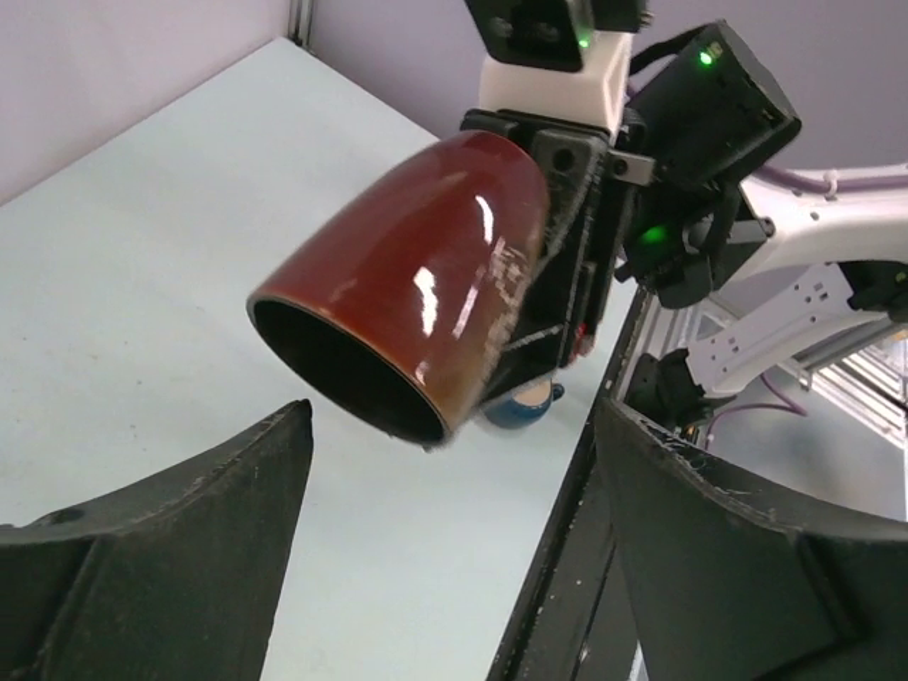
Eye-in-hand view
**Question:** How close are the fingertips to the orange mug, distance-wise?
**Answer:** 3.3cm

